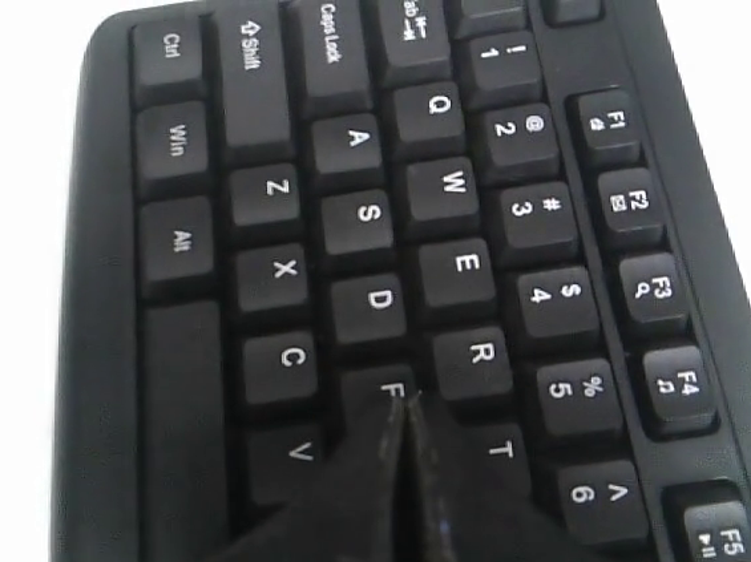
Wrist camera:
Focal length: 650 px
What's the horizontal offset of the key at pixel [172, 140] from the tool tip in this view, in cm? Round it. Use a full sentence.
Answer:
I need to move sideways to line up with the key at pixel [172, 140], and the move is 5cm left.
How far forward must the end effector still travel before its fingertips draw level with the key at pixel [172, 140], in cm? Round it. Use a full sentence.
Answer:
Moving straight along its axis, the tool tip reaches the level of the key at pixel [172, 140] after 5cm.
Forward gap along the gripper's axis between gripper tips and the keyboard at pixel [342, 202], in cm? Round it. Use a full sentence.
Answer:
In the gripper's forward direction, the gap from the tips to the keyboard at pixel [342, 202] measures 4cm.
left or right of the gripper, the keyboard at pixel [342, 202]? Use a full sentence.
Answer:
The lateral correction needed for the keyboard at pixel [342, 202] is to the left.
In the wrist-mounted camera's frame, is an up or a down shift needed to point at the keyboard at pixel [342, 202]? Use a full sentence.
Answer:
To point right at the keyboard at pixel [342, 202], the image-frame shift for the gripper is up.
